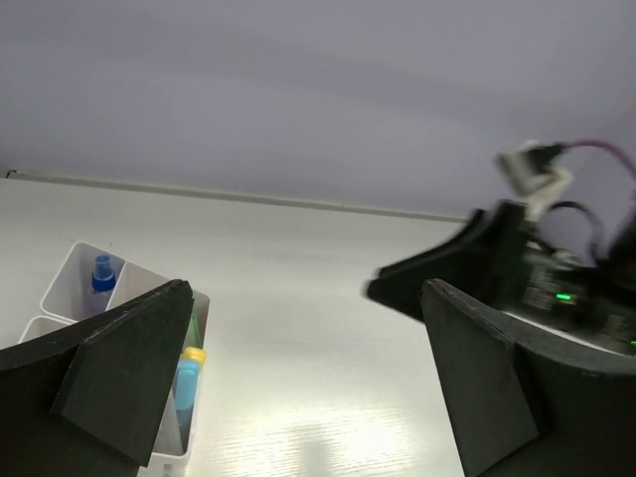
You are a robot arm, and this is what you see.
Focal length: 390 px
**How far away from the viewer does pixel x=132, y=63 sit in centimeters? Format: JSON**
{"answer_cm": 57.0}

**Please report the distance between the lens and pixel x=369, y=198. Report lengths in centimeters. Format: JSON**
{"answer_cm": 84.5}

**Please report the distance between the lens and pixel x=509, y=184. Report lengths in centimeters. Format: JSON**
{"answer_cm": 90.3}

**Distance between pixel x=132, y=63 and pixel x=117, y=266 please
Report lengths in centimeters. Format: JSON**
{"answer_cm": 33.4}

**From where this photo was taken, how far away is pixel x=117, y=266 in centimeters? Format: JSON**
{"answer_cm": 42.0}

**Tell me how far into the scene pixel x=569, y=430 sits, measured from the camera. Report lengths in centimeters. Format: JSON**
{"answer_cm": 6.3}

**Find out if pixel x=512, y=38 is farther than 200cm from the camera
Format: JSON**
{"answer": false}

